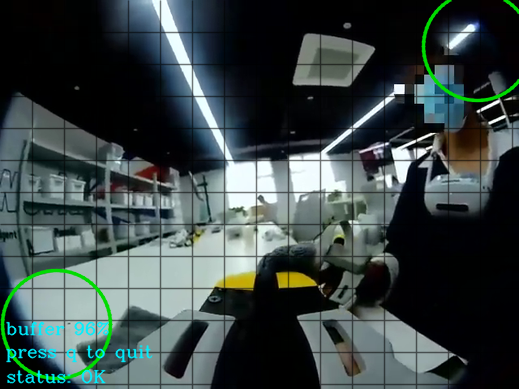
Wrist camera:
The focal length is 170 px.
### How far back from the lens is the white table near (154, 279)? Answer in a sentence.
The distance between the lens and the white table near (154, 279) is 0.44 metres.

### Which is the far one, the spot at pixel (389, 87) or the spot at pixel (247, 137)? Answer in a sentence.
Between the spot at pixel (247, 137) and the spot at pixel (389, 87), the one that lies farther from the camera is the spot at pixel (247, 137).

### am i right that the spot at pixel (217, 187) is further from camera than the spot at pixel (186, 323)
yes

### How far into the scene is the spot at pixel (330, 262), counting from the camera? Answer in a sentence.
From where the picture was taken, the spot at pixel (330, 262) is about 0.23 metres away.

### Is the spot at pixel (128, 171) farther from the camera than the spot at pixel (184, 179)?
no

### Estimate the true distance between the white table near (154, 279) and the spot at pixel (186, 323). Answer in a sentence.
As the crow flies, the white table near (154, 279) to the spot at pixel (186, 323) is 0.56 metres.

